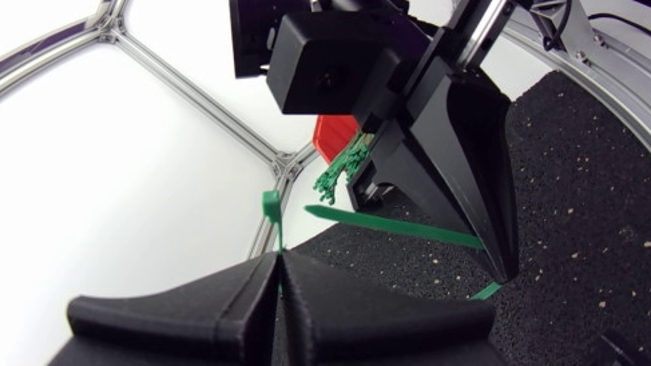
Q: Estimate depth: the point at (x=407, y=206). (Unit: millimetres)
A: The depth is 412 millimetres.
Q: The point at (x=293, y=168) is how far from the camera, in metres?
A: Approximately 0.909 metres.
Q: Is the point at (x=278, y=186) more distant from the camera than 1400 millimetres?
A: No
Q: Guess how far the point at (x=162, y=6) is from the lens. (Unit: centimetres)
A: Depth: 64.7 centimetres.
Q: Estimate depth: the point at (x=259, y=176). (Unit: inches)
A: Its depth is about 34.5 inches.
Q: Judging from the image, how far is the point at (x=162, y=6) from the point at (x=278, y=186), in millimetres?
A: 631 millimetres or so.
